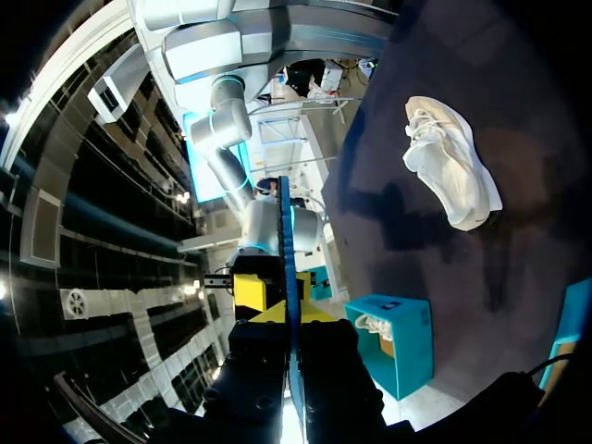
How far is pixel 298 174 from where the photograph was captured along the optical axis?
4250 mm

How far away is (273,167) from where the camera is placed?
3.82 m

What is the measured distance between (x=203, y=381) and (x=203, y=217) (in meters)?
6.31

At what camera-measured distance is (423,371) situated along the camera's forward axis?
1.180 ft

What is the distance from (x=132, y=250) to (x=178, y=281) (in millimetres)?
2234

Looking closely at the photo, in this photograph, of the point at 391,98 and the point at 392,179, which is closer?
the point at 391,98

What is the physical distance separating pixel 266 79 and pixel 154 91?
19.332 ft

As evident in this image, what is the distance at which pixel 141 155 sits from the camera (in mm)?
3956

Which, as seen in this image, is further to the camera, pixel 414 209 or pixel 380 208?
pixel 380 208

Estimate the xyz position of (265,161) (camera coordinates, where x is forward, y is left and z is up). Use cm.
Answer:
(391.4, 61.4, 136.0)

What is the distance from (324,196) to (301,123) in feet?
8.73

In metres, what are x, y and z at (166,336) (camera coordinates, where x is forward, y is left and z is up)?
(4.310, 3.868, -3.338)

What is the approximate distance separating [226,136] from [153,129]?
232.64 inches

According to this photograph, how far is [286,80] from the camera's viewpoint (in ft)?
6.62

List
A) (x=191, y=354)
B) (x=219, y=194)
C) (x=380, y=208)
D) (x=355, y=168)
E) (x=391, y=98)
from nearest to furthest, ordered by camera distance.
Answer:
1. (x=391, y=98)
2. (x=380, y=208)
3. (x=355, y=168)
4. (x=219, y=194)
5. (x=191, y=354)

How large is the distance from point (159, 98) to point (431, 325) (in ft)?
21.74

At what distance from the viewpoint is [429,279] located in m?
0.41

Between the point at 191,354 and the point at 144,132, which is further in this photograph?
the point at 191,354

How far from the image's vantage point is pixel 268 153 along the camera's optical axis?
12.750ft

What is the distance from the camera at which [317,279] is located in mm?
1614

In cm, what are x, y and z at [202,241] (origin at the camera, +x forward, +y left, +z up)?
(606.2, 310.0, -52.2)

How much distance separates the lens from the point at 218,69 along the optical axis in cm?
43.2

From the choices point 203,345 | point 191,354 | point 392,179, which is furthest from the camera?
point 203,345
